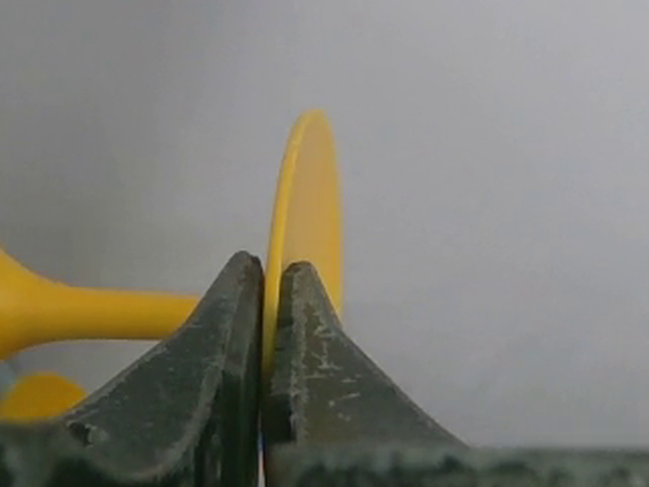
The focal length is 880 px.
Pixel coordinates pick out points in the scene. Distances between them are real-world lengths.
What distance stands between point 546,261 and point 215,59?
31.4cm

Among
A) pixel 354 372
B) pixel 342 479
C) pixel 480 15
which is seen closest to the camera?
pixel 342 479

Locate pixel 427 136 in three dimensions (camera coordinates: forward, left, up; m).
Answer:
(0.688, -0.081, 0.086)

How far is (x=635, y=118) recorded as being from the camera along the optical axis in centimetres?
65.7

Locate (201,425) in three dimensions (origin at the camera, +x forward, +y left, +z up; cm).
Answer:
(7.8, 1.1, -1.6)

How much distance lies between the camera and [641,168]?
26.45 inches

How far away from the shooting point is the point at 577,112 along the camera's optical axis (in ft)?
2.171

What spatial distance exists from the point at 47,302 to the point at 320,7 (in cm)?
54.4

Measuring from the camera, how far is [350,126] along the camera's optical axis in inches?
27.31

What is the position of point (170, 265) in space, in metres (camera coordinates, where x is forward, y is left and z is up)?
(0.771, 0.135, -0.018)

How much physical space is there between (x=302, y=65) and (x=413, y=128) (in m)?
0.101

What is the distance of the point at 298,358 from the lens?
9.7 centimetres

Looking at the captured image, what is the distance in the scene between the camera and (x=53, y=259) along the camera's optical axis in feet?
2.589

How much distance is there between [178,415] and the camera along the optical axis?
0.082m

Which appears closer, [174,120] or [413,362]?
[174,120]

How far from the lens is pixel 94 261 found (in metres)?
0.782

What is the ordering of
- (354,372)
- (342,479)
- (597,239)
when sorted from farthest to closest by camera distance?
(597,239) → (354,372) → (342,479)

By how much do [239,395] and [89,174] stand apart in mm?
692

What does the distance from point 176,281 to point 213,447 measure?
2.350 feet

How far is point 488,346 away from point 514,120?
201mm

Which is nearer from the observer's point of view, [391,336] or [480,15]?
[480,15]

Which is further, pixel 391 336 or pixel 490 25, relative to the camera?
pixel 391 336

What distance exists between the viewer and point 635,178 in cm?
67.6
